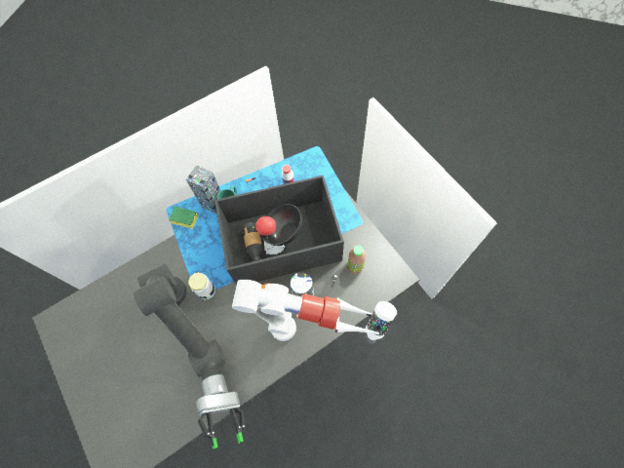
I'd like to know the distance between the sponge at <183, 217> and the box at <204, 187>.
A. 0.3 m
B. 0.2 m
B
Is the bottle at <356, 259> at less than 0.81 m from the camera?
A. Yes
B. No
B
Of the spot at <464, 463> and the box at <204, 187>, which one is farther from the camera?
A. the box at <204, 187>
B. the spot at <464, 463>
B
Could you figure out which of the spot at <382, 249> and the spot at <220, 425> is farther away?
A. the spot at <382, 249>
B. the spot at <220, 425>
B
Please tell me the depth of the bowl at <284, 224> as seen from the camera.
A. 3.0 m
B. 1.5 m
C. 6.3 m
B
